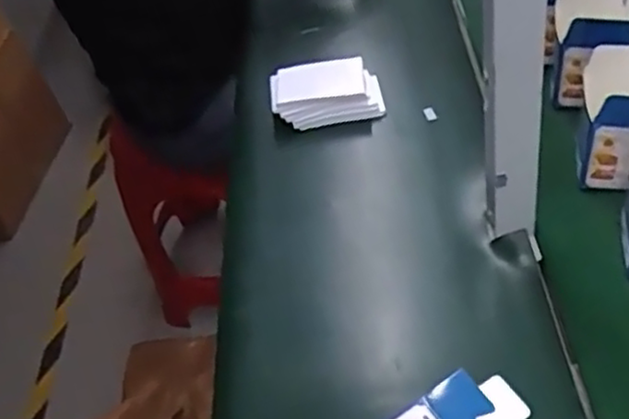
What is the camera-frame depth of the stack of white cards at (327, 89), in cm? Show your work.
Edge pixels: (271, 103), (379, 85)
Physical size across the view ~ 13.4 cm
Apparent size = sqrt((379 - 271)**2 + (103 - 85)**2) = 109 px
Focal length ~ 700 px
Distance = focal length * physical size / apparent size = 700 * 13.4 / 109 = 86.1 cm
